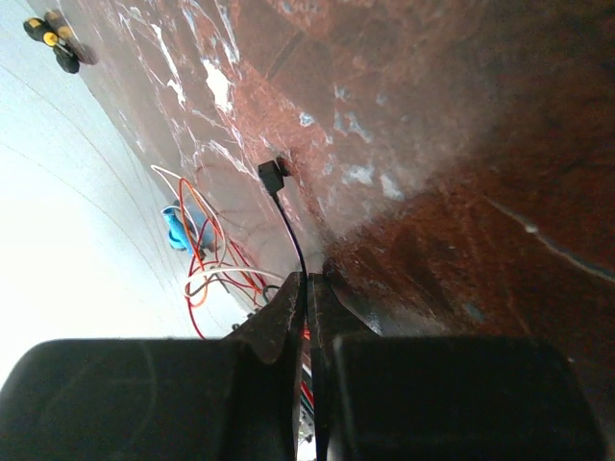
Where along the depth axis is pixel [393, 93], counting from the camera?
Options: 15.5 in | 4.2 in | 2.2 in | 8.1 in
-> 2.2 in
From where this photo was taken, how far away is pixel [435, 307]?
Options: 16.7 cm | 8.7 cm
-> 8.7 cm
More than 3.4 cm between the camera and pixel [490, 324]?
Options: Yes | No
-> Yes
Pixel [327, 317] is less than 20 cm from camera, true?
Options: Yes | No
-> Yes
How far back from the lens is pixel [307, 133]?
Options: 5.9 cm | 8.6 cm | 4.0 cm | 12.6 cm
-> 8.6 cm
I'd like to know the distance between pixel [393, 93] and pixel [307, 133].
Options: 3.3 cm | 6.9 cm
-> 3.3 cm
